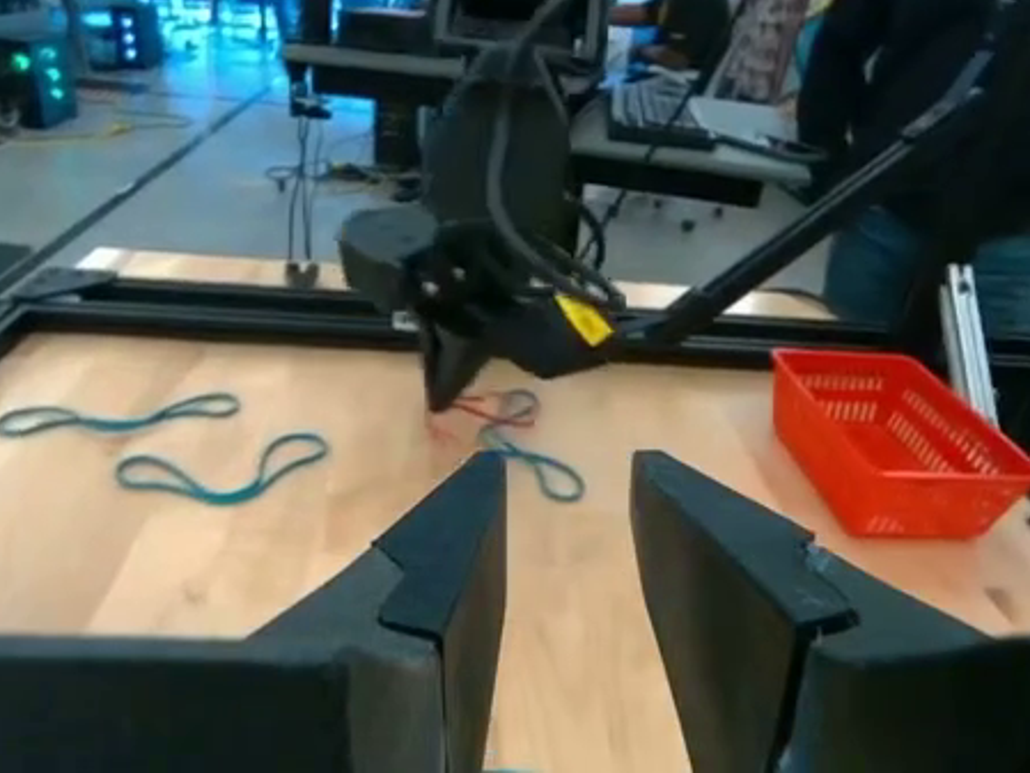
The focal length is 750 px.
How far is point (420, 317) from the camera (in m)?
0.428
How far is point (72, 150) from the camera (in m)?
3.935
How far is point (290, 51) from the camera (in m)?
1.086
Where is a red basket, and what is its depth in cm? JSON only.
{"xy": [872, 393], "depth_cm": 55.3}
